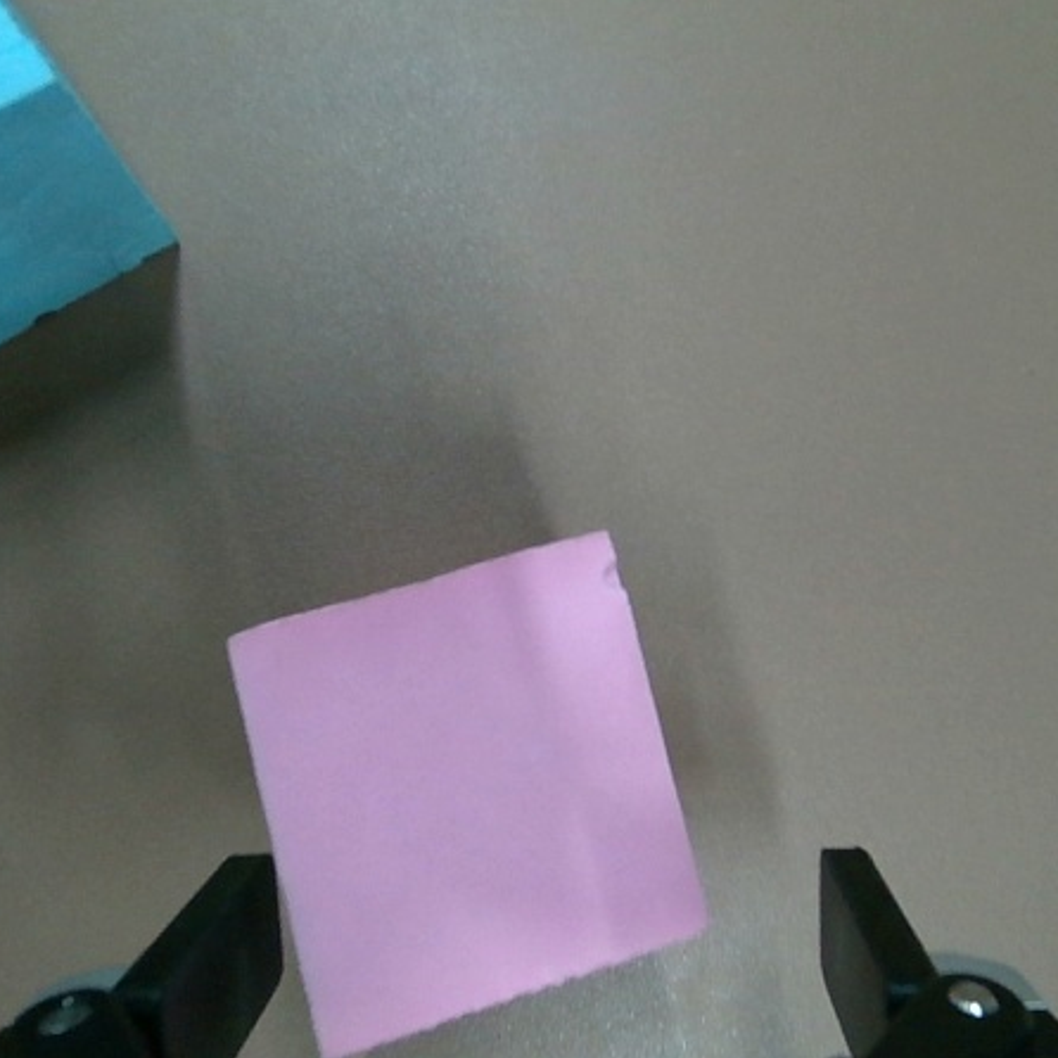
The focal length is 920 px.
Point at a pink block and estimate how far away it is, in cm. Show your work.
Location: (468, 788)
Opposite edges: (414, 586), (516, 994)
Apparent span = √((516 - 414)² + (994 - 586)²) = 421 px
Physical span ≈ 6.1 cm
Depth = focal length · physical span / apparent span = 920 · 6.1 / 421 = 13.3 cm
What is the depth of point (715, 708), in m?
0.20
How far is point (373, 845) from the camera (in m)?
0.13
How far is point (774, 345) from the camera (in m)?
0.22
